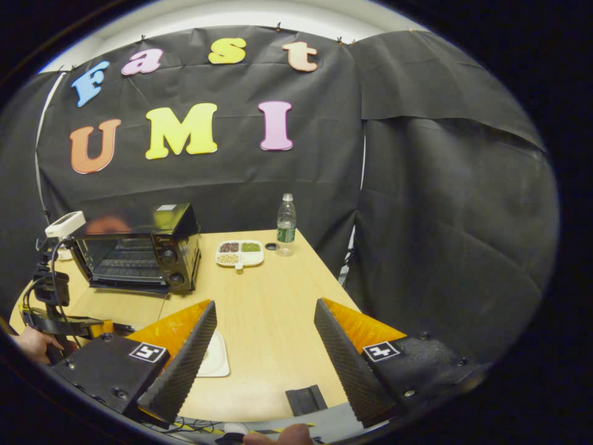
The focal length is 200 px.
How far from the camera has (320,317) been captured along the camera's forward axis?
0.425ft

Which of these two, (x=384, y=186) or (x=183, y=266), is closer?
(x=183, y=266)

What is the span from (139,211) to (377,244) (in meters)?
1.011

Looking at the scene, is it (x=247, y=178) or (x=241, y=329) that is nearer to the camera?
(x=241, y=329)

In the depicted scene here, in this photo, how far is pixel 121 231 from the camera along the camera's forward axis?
320 millimetres

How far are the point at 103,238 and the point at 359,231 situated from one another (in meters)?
1.113

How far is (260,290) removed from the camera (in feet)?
1.563

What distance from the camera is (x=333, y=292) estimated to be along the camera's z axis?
19.16 inches

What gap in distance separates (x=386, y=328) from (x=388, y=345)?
0.025 meters

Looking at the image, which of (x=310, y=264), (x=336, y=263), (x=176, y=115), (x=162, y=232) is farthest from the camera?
(x=336, y=263)

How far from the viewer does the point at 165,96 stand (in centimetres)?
60.9

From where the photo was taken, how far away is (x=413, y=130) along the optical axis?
2.148 feet

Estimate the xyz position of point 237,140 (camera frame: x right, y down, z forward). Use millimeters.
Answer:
(-265, -446, 833)

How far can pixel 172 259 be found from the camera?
36.2 cm

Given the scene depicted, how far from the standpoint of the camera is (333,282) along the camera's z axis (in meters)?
0.524

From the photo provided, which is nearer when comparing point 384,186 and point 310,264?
point 310,264

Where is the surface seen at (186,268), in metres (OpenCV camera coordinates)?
(-0.249, 0.121, 0.389)

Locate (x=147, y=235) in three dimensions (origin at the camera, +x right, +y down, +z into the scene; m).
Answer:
(-0.313, 0.031, 0.332)

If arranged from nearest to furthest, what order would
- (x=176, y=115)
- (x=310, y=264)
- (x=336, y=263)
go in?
(x=310, y=264) → (x=176, y=115) → (x=336, y=263)

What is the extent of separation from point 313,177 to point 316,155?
0.129 m

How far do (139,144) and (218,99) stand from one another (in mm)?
466

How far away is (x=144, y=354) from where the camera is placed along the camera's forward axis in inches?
1.85

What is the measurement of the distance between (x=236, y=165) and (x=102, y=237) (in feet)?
2.288
